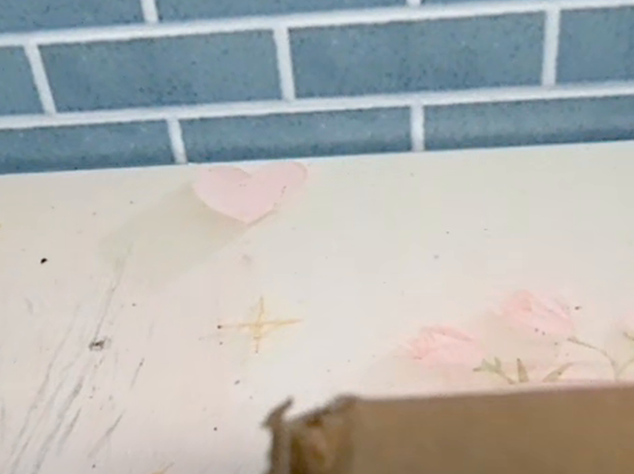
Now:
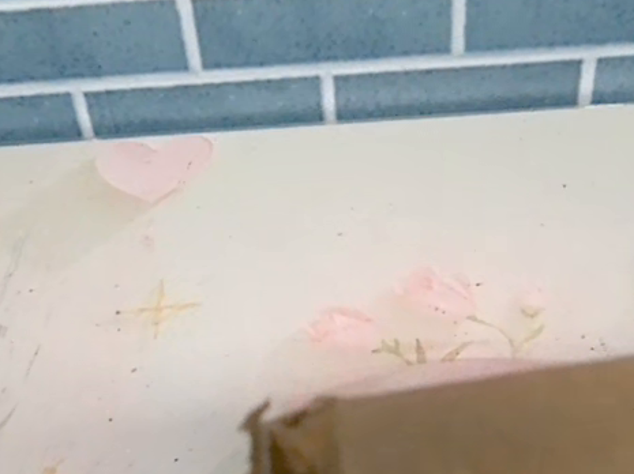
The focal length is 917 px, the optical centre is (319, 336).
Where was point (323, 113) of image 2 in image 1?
[412, 142]
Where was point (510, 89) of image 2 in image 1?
[600, 120]
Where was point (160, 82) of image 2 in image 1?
[253, 110]
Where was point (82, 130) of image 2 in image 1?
[176, 155]
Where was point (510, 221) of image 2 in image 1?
[606, 247]
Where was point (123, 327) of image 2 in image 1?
[224, 341]
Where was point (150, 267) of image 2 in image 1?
[249, 285]
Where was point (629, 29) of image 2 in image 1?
out of view
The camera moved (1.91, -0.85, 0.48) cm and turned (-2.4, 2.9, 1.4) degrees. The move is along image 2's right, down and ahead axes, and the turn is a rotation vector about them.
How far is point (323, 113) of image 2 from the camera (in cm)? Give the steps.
Same point in image 1: (412, 142)
Lens distortion: small, but non-square pixels can throw off triangulation
Depth ≈ 46.3 cm
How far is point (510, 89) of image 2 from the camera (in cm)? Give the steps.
Same point in image 1: (600, 120)
Lens distortion: small, but non-square pixels can throw off triangulation
Depth ≈ 45.0 cm
